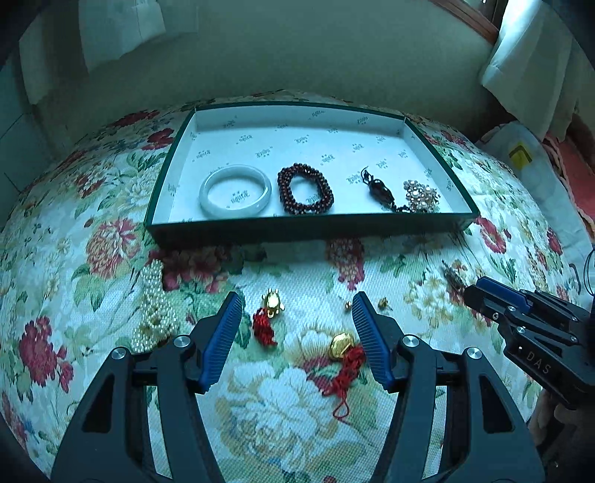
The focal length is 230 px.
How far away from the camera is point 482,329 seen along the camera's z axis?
0.520 ft

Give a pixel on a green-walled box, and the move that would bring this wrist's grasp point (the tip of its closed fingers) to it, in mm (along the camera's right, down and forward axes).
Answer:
(305, 226), offset (7, -45, 44)

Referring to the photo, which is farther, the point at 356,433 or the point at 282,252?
the point at 282,252

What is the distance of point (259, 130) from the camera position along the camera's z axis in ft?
0.936

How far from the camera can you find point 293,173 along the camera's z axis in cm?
22.8

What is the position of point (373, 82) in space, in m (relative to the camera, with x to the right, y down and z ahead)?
(0.194, -0.399, 0.455)

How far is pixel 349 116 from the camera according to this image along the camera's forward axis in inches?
12.00

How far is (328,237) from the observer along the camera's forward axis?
196 mm

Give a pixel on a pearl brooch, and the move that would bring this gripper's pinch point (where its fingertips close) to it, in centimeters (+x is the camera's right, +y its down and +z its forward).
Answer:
[420,196], offset (14.2, -8.5, 10.3)

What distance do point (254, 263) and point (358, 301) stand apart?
0.094 m

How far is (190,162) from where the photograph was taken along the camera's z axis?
0.236m

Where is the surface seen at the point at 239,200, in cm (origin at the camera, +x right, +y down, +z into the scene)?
(-5.4, -3.8, 21.0)

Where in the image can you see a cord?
(379,190)

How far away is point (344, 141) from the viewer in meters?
0.293

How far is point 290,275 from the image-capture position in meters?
0.175

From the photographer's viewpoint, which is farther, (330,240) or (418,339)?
(330,240)

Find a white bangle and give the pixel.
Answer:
(234, 190)

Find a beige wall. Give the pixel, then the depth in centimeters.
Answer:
(297, 56), 38.5 centimeters

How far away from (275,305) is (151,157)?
24.9 centimetres

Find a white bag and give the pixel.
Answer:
[520, 156]

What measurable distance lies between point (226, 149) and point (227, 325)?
224 mm

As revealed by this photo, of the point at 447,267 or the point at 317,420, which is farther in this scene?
the point at 447,267

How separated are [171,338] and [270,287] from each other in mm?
85
